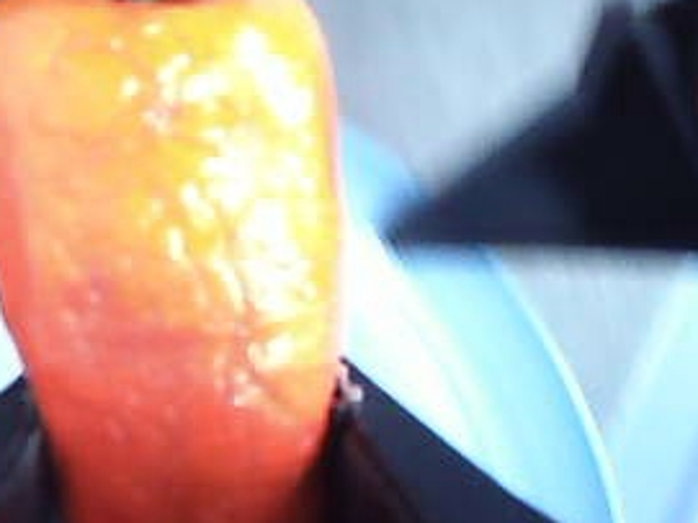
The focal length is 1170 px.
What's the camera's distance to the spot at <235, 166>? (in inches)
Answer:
3.9 inches
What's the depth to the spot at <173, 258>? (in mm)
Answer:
98 millimeters
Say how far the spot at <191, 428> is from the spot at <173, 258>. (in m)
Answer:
0.016 meters
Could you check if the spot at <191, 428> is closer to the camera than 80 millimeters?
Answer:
no
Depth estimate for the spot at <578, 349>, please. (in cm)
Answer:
41.5 centimeters
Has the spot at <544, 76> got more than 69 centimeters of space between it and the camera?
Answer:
no
